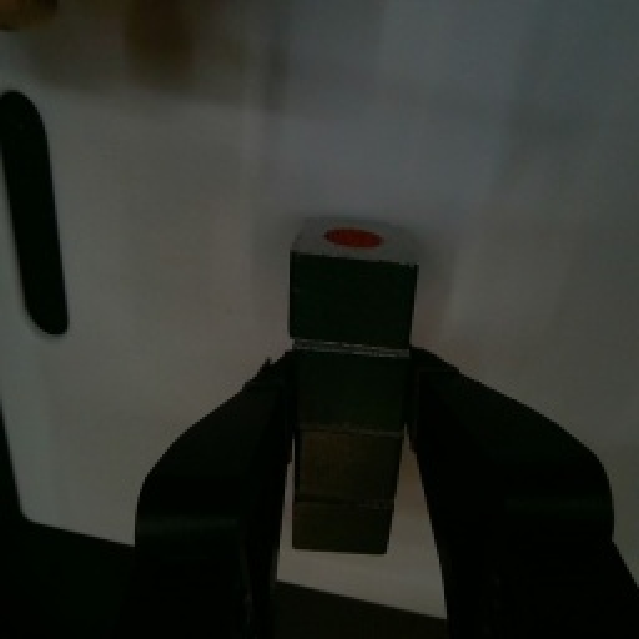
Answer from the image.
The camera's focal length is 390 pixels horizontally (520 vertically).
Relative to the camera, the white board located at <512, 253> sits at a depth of 5.5 inches.
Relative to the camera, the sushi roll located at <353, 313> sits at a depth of 4.7 inches.
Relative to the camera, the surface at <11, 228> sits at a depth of 6.1 inches.
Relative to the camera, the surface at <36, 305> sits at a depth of 6.6 inches.
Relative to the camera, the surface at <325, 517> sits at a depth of 5.4 inches.
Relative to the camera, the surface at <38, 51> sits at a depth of 5.2 inches.
